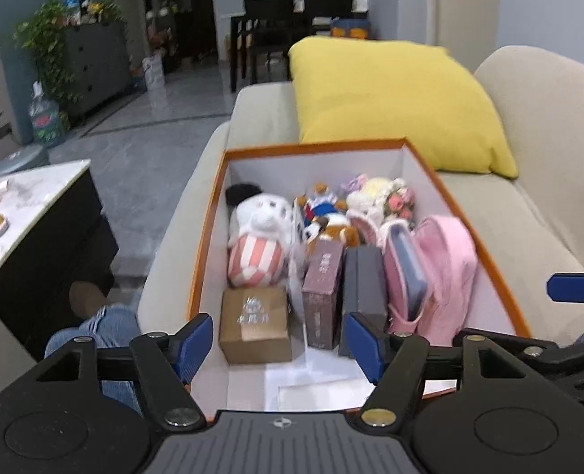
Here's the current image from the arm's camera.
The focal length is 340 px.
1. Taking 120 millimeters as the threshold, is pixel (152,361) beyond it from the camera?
No
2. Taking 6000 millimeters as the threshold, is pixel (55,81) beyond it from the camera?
No
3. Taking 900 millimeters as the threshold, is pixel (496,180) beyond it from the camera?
No
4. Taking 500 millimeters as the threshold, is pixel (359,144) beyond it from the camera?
No
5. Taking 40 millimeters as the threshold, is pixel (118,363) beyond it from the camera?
Yes
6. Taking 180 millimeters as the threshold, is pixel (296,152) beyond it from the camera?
Yes
